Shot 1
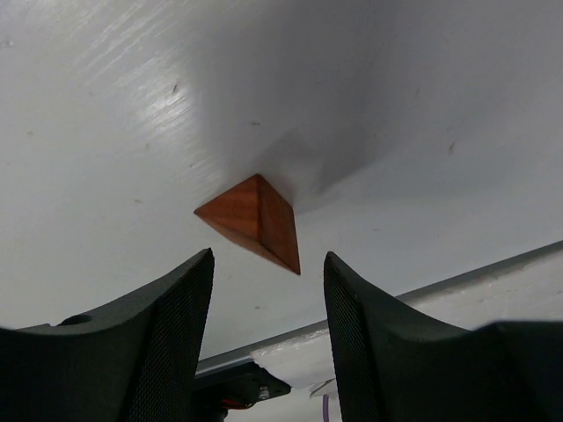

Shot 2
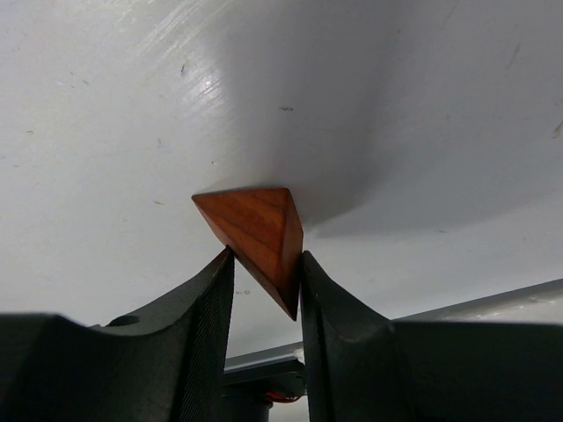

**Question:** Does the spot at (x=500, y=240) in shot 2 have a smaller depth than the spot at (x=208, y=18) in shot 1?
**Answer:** No.

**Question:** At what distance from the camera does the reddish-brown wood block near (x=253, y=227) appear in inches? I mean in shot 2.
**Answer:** 5.5 in.

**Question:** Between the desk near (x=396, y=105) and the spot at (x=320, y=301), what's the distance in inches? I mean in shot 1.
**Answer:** 5.9 in.

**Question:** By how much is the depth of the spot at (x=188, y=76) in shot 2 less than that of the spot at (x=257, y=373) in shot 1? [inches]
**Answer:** 8.2 in.

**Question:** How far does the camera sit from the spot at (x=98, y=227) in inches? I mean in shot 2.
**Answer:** 6.4 in.

